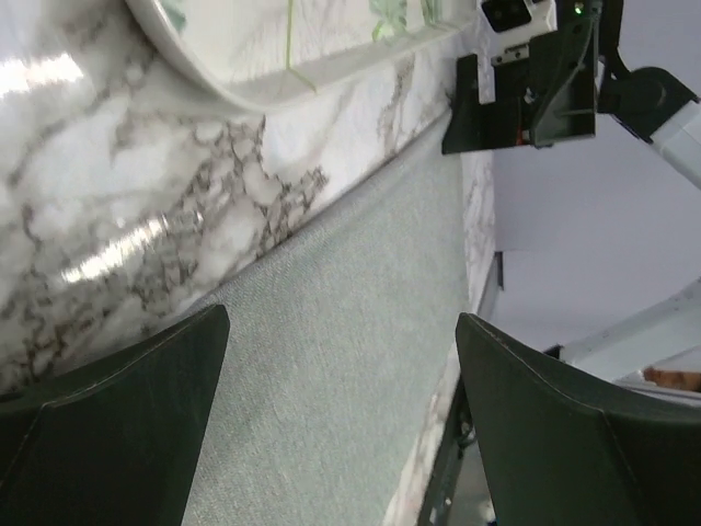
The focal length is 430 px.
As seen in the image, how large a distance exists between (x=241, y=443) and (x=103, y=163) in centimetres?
11.7

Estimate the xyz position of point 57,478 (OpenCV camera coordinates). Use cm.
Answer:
(-5.0, 3.5, 7.1)

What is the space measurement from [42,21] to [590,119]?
404 millimetres

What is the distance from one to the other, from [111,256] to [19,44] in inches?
2.06

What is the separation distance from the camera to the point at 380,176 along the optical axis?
0.937ft

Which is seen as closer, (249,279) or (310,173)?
(249,279)

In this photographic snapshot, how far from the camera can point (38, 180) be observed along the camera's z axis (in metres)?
0.099

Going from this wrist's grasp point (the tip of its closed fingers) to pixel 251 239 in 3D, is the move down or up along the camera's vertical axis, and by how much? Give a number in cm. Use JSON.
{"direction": "up", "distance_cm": 3.0}

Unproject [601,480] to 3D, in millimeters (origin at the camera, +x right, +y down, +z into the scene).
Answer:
(37, 31, 63)

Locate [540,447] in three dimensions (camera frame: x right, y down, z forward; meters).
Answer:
(0.036, 0.035, 0.082)

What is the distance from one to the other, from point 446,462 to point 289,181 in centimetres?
47.9

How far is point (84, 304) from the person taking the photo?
111 millimetres

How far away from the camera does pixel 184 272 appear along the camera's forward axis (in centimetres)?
14.1

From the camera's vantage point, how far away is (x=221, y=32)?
0.143 meters

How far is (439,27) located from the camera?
34.7 centimetres

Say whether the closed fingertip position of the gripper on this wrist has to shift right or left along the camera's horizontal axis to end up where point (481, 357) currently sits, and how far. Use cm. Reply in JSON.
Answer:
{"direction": "right", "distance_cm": 4.2}

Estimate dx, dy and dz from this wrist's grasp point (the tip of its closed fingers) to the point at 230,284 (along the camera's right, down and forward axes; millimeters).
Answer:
(-40, -13, 12)

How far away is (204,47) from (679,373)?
2.809ft

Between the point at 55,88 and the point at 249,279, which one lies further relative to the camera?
the point at 249,279

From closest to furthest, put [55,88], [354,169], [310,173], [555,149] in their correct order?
[55,88] < [310,173] < [354,169] < [555,149]

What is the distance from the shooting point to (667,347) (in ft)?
1.661

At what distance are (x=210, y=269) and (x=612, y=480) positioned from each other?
13.0 cm

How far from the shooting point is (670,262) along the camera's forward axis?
29.16 inches

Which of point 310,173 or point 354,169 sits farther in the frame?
point 354,169

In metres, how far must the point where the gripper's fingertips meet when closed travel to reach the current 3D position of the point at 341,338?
0.102

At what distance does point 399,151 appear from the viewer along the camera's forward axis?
31.6 centimetres

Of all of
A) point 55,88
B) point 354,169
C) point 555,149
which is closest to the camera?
point 55,88
